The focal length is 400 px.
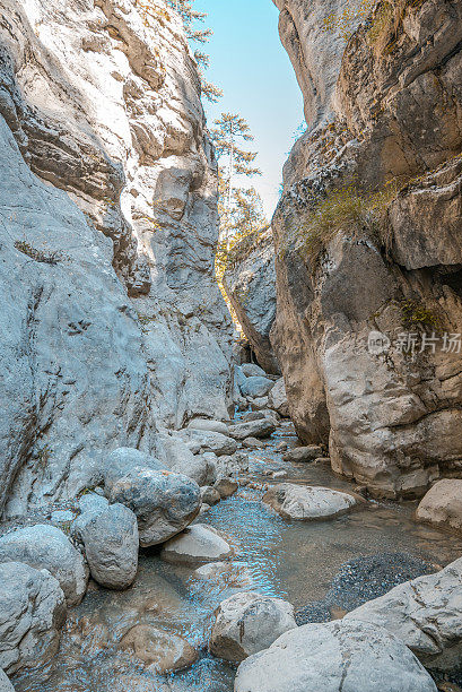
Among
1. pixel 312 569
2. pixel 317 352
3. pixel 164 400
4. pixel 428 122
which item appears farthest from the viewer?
pixel 164 400

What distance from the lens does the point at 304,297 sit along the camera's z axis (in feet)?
31.4

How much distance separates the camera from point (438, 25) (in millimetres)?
5708

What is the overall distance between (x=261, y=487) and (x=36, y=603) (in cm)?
501

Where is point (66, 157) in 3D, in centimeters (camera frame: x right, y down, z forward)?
(-365, -418, 904)

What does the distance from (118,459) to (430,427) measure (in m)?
5.13

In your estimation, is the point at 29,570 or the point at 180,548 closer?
the point at 29,570

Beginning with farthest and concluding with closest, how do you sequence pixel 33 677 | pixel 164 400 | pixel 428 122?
1. pixel 164 400
2. pixel 428 122
3. pixel 33 677

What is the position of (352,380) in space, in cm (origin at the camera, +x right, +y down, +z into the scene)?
(237, 66, 769)

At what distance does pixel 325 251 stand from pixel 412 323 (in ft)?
8.01

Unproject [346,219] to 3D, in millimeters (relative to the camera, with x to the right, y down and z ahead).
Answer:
(2313, -2516, 7930)

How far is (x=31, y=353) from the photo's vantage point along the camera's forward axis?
564 cm

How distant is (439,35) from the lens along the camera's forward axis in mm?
5758

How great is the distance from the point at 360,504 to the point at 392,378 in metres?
2.27

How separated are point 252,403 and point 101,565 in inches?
536

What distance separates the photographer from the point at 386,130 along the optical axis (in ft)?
23.4

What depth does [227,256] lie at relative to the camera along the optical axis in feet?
84.1

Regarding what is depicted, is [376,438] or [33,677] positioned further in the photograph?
[376,438]

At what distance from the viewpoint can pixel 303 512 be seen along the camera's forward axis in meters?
6.21

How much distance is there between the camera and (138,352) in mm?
7849

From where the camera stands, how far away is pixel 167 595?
14.0 ft

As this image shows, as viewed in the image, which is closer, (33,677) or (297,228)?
(33,677)

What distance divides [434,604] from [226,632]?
1.73 metres
